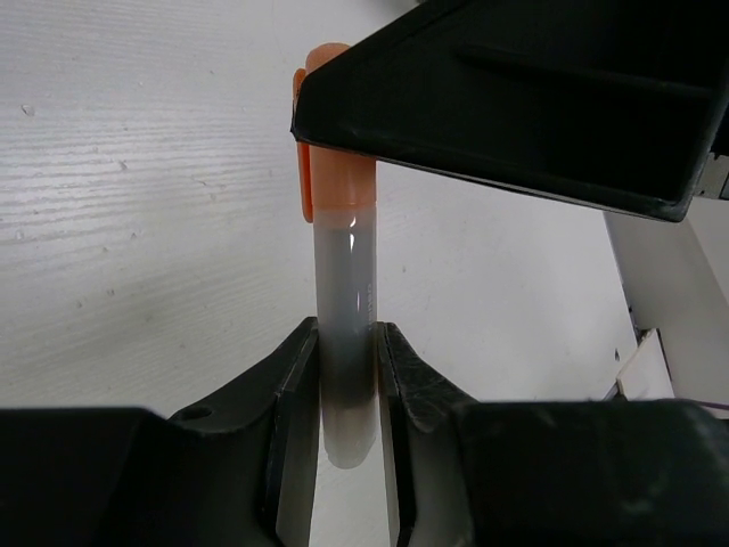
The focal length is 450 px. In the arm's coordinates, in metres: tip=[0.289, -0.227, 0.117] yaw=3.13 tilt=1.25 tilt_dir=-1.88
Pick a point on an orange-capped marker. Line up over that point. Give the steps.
Orange-capped marker: pixel (343, 296)
Spot straight below the gripper: (217, 352)
Gap right in the picture ~ -0.021 m, after correcting for the viewing angle (in raw pixels, the point is right of the landing spot)
Gap up in the picture ~ 0.004 m
Picture right, in the arm's axes = (cos(yaw), sin(yaw)) = (cos(3.13), sin(3.13)) = (-1.000, 0.012)
Picture up, in the arm's axes = (-sin(yaw), cos(yaw)) = (-0.012, -1.000)
Move = gap right * picture right + gap up * picture up = -0.021 * (-1.000, 0.012) + 0.004 * (-0.012, -1.000) = (0.021, -0.004) m
Goal = tip + move = (0.289, -0.227) + (0.021, -0.004) = (0.310, -0.231) m
Length of the move = sqrt(0.021**2 + (-0.004)**2) = 0.021 m
Lined up before the move (within 0.02 m)? 0.021 >= 0.02, so no
